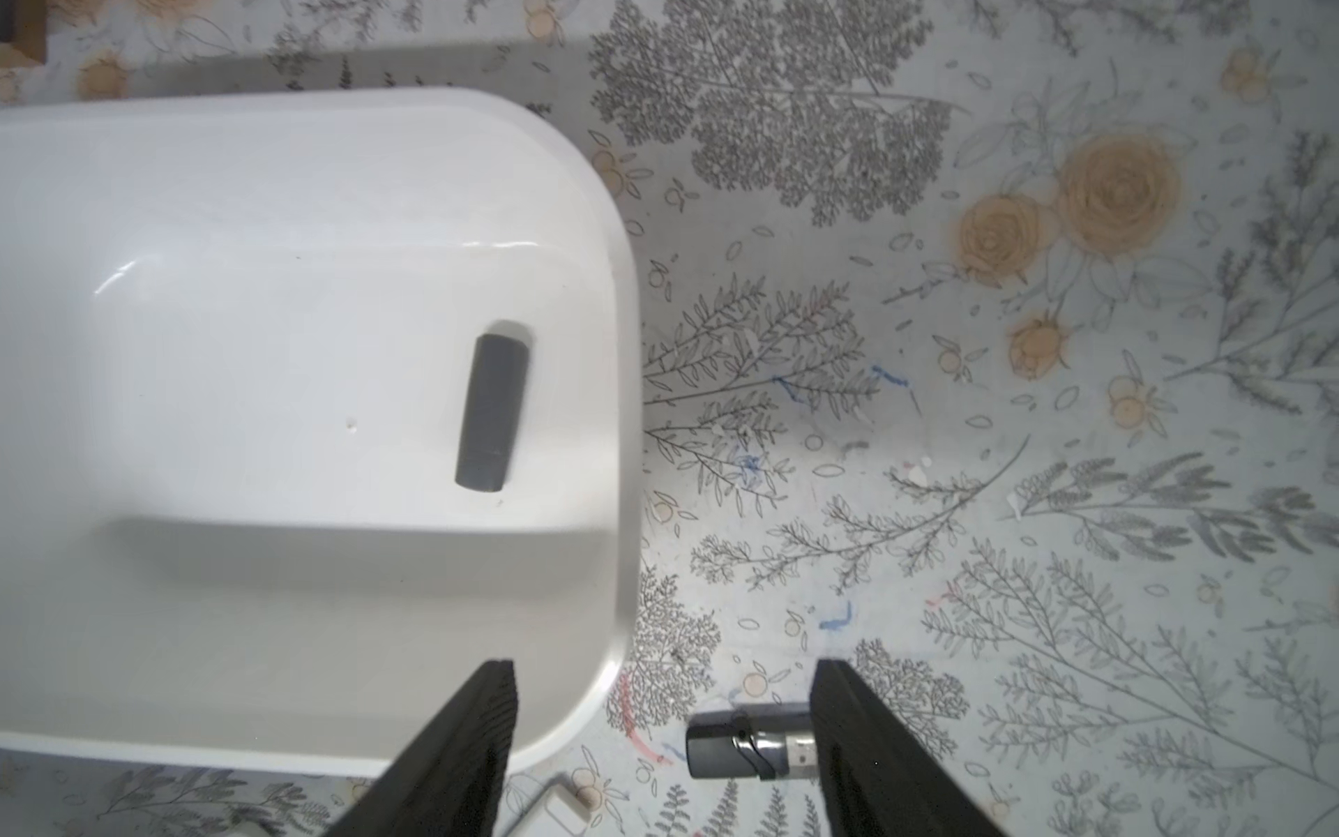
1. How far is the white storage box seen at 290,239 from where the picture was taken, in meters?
Around 0.183 meters.
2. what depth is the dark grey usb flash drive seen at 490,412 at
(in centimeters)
Around 17.4 centimeters.
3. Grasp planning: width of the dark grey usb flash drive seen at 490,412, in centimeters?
Around 2.1 centimeters.
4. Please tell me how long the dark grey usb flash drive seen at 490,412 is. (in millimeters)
Around 55 millimeters.
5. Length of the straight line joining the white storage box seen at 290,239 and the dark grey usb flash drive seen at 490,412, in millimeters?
Around 104 millimeters.
